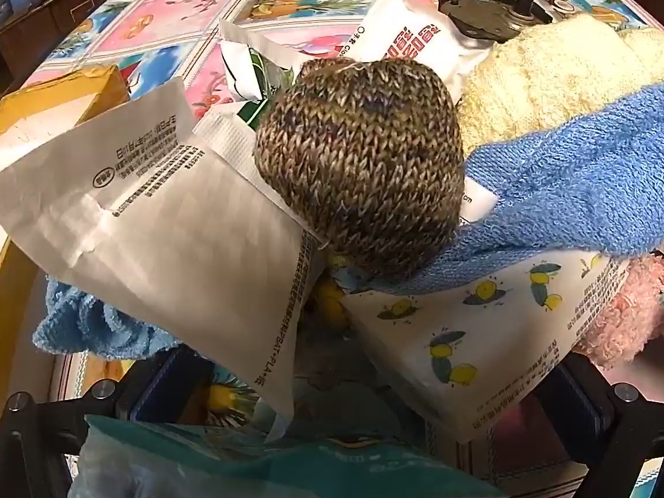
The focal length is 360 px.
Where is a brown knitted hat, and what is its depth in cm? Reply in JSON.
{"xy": [363, 163], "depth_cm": 6.3}
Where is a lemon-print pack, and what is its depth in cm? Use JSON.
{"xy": [461, 333], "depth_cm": 7.4}
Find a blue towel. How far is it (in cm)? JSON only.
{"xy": [601, 182], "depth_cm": 8.1}
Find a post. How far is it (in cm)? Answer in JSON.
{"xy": [502, 8], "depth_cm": 13.9}
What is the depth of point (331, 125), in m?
0.062
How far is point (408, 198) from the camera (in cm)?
6.6
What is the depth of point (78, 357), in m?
0.100
